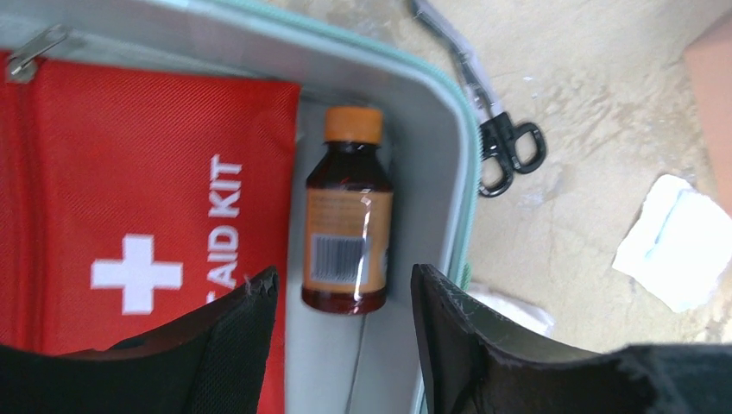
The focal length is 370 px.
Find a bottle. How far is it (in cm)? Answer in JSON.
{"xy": [349, 185], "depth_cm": 17.0}
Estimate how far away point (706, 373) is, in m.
0.033
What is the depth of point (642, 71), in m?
0.280
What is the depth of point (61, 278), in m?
0.160
